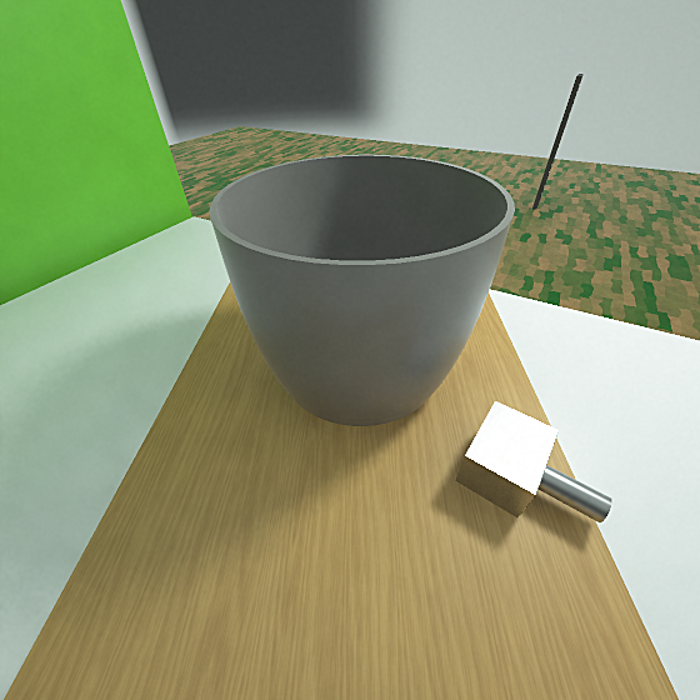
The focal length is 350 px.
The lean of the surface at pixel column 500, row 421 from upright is 90 deg.
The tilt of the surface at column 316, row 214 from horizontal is 87 deg.
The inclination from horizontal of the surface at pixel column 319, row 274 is 90 deg.
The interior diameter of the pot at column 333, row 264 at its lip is 21 centimetres.
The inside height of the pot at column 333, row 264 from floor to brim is 17 centimetres.
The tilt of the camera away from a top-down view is 47 deg.
